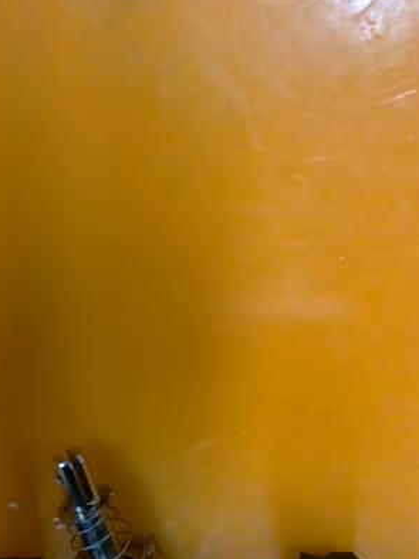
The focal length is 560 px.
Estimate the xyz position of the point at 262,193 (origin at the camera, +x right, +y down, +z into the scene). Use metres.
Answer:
(0.008, -0.013, 0.084)

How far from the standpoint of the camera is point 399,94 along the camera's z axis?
0.081 m

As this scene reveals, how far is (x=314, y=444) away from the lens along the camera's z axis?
0.095m

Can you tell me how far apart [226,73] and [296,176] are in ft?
0.058

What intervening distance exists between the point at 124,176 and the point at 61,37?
0.020 m

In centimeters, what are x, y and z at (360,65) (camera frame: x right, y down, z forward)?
(2.1, -2.9, 8.0)

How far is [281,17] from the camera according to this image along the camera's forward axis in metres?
0.078

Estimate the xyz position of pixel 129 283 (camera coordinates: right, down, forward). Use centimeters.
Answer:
(-1.2, 0.1, 8.6)

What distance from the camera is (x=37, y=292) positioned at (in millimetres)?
86

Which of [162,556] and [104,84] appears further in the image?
[162,556]

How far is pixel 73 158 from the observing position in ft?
0.265

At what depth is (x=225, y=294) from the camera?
0.087 m

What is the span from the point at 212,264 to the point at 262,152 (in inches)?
0.71

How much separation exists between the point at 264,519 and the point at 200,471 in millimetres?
15

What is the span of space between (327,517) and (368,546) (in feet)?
0.034

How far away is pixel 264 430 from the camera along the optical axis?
9.3 cm

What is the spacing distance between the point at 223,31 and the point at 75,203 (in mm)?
32

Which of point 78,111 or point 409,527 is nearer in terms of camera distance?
point 78,111

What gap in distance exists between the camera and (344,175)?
84mm

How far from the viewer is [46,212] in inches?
3.25
